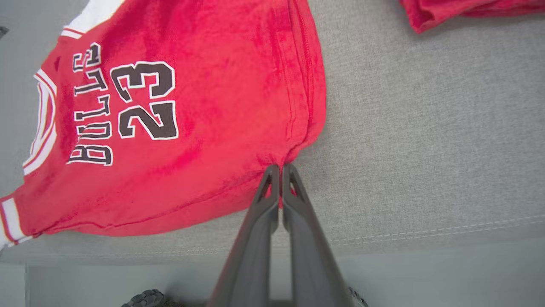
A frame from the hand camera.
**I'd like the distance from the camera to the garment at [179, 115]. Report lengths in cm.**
About 22.3 centimetres.

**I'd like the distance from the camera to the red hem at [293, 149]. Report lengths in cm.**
About 16.1 centimetres.

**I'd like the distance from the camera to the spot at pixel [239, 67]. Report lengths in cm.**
About 21.4 centimetres.

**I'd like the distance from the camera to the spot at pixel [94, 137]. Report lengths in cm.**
About 24.6 centimetres.

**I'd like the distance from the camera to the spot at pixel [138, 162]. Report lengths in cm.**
About 22.4 centimetres.

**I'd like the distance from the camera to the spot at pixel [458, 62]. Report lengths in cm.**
About 17.7 centimetres.

